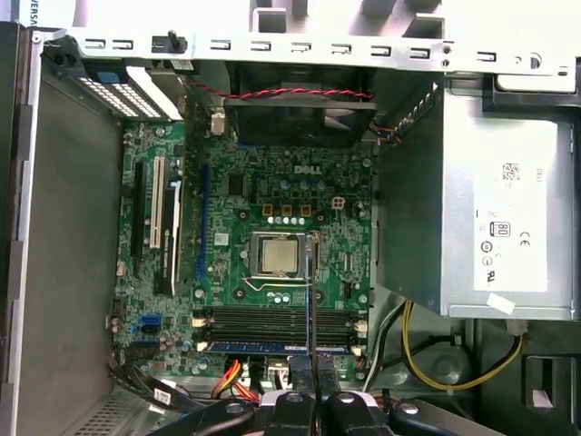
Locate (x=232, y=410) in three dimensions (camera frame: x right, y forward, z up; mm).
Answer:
(-16, 100, -53)

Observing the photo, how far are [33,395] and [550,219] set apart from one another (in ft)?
1.144

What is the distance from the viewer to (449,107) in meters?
0.211

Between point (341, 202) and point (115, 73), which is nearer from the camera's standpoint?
point (115, 73)

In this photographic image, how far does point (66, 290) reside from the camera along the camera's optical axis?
0.273m

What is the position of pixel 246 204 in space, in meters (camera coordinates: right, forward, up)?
(-0.041, 0.349, 0.016)

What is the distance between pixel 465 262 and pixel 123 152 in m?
0.318

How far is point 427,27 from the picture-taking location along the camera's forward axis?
0.341m

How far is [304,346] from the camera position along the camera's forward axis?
0.329 metres

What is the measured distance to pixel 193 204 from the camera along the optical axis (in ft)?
0.997

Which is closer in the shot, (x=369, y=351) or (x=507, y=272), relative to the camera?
(x=507, y=272)

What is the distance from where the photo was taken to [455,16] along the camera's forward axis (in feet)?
1.232

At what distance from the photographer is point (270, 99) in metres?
0.210

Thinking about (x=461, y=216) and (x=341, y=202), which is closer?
(x=461, y=216)

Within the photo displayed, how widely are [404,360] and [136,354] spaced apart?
233 millimetres

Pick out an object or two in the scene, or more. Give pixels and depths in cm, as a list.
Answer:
- blue stick (272, 346): 32.6 cm

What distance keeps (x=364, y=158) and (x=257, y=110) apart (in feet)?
0.531

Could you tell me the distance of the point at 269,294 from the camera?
345 millimetres
